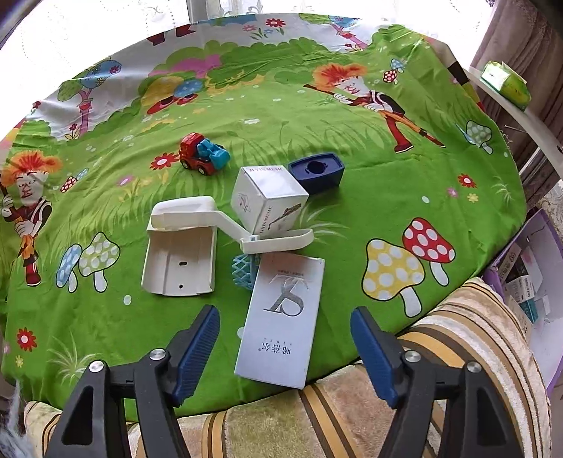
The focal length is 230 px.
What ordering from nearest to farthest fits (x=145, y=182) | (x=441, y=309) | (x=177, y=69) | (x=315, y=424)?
(x=315, y=424) < (x=441, y=309) < (x=145, y=182) < (x=177, y=69)

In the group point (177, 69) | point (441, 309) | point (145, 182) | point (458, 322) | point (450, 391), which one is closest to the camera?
point (450, 391)

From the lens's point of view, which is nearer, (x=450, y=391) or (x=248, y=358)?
(x=450, y=391)

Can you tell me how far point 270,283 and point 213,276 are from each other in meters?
0.055

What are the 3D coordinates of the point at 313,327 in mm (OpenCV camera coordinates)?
(19, 57, 126)

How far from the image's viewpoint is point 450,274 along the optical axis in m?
0.177

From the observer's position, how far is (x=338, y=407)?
0.099 meters

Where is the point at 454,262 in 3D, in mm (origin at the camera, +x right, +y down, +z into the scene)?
(174, 29, 183)

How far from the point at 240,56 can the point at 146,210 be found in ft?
1.203

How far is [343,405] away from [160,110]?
18.28 inches

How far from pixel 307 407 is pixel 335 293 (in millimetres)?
89

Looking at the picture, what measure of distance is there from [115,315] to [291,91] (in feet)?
1.290

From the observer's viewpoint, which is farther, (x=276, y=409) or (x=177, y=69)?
(x=177, y=69)

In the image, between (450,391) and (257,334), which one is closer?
(450,391)

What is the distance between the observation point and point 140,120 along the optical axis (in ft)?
1.056

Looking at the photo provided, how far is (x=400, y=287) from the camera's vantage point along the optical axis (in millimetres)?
173

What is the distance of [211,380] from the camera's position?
0.450ft

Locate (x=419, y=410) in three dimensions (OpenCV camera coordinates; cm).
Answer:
(4.0, 5.2, 4.2)

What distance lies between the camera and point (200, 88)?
35.3 centimetres

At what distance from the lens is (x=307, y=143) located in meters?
0.257

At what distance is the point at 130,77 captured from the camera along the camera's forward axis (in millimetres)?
313

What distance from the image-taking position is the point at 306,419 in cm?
9.6

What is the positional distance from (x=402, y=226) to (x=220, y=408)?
22.4 centimetres
